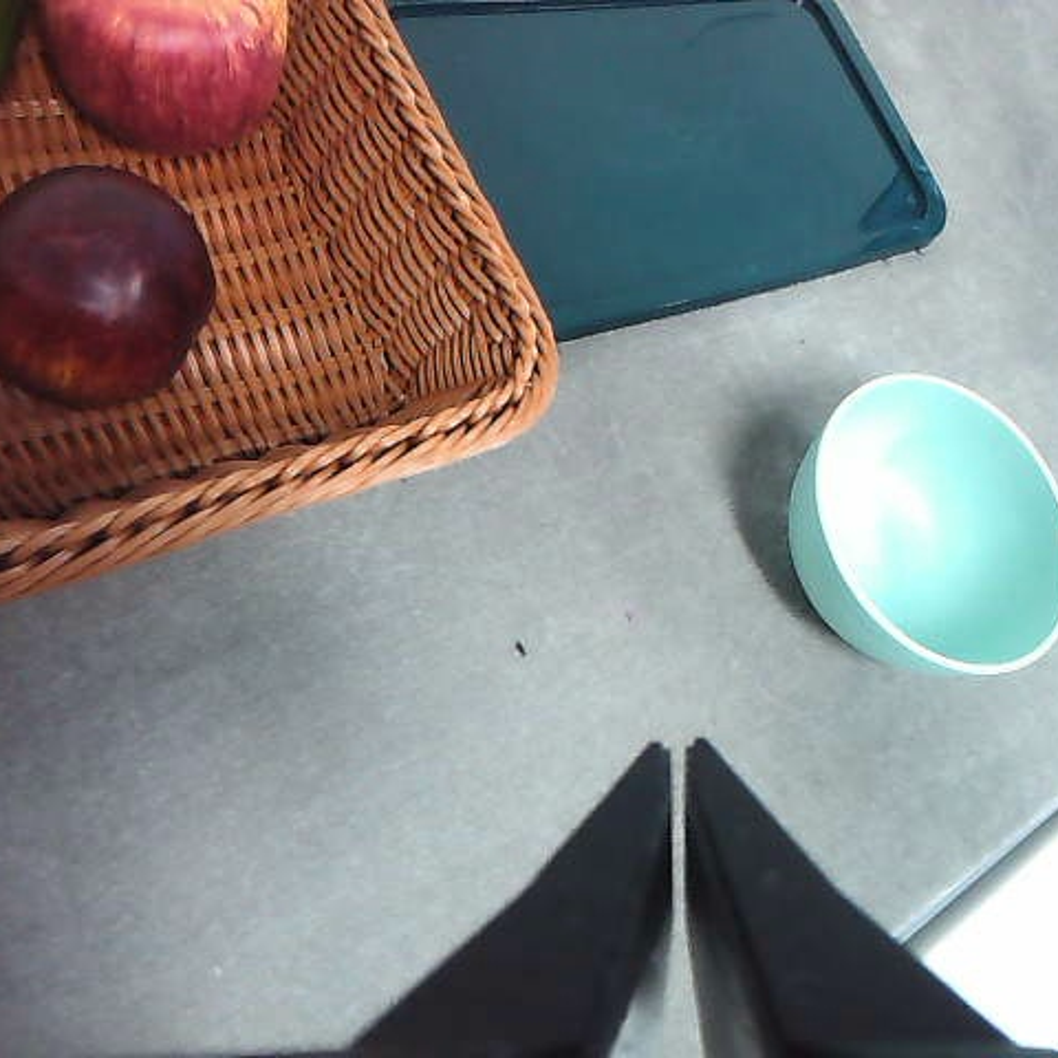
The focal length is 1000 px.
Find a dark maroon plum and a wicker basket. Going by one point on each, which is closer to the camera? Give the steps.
Dark maroon plum: pixel (89, 281), depth ≈ 25.6 cm
Wicker basket: pixel (378, 378), depth ≈ 34.8 cm
Depths: 25.6 < 34.8
Answer: dark maroon plum
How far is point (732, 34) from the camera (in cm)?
49.6
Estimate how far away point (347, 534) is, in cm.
33.1
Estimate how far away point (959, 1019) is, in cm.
7.0
